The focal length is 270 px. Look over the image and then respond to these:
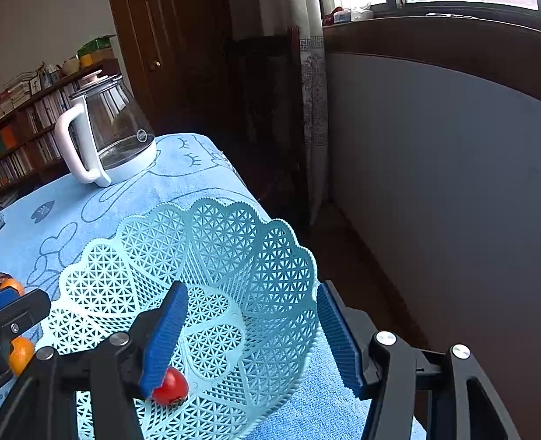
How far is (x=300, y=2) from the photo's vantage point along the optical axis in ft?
2.408

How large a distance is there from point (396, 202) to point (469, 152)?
339 millimetres

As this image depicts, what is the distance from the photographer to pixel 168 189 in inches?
14.30

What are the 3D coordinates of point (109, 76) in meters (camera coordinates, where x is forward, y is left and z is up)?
(0.363, 0.281, 0.257)

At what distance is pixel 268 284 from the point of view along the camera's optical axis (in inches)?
8.05

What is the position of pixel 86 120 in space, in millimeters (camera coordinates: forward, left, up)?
(345, 299, 166)

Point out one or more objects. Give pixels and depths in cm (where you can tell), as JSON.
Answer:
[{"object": "orange", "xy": [20, 354]}, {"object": "red cherry tomato", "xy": [171, 387], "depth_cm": 13.5}]

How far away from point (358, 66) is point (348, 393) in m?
0.862

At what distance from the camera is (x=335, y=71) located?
2.810ft

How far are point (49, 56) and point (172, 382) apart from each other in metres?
2.155

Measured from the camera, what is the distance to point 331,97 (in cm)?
96.2

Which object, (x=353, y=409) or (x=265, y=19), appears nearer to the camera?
(x=353, y=409)

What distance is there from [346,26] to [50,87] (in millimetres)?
1795

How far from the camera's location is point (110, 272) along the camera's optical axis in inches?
8.54

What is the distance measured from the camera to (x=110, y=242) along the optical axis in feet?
0.727

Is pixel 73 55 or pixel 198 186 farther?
pixel 73 55

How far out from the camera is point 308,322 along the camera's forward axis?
14.9 centimetres

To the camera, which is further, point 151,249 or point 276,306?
point 151,249
